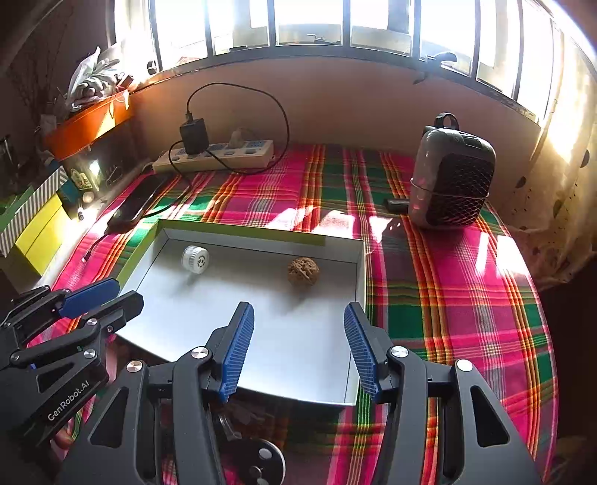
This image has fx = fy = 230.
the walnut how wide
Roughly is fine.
3cm
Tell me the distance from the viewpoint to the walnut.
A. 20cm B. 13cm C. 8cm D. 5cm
A. 20cm
